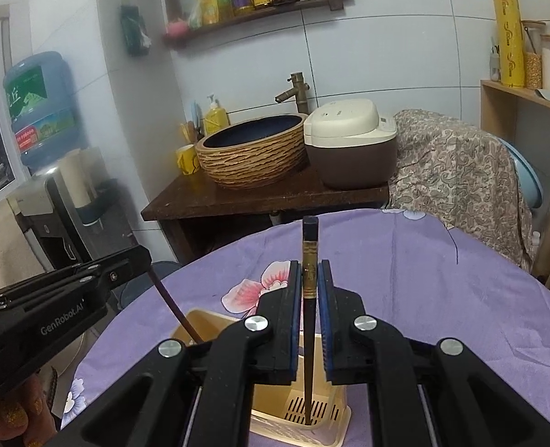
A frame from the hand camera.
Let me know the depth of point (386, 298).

0.366 m

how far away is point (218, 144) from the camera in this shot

0.944 m

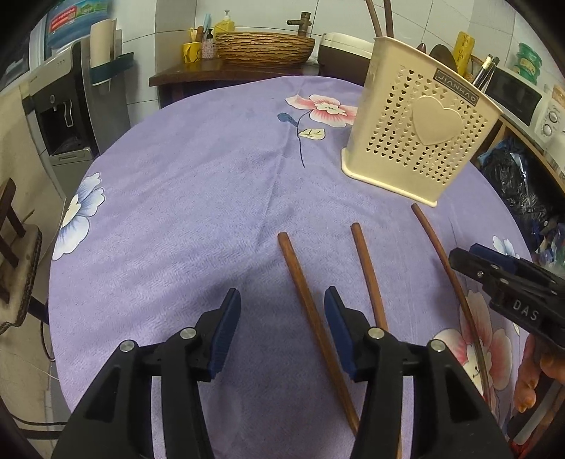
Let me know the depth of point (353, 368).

0.061 m

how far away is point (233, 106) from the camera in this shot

0.289 m

